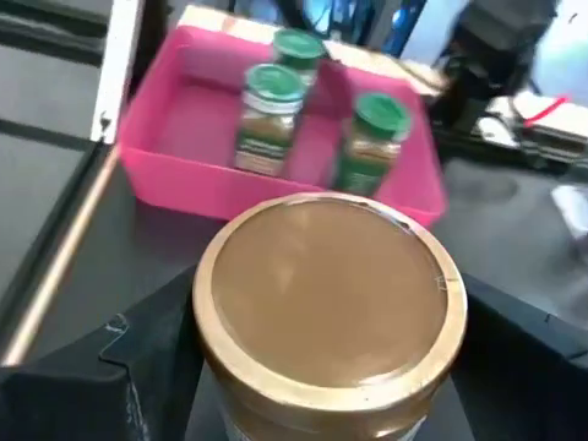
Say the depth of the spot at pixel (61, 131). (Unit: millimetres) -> Approximately 1350 mm.
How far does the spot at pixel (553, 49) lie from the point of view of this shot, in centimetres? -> 318.8 cm.
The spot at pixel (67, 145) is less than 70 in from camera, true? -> Yes
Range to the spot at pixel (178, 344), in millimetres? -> About 76 mm from the camera.
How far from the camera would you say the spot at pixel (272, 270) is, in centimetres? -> It's about 8.9 cm away.
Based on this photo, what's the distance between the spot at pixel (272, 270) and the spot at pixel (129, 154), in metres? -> It comes to 0.229 m.
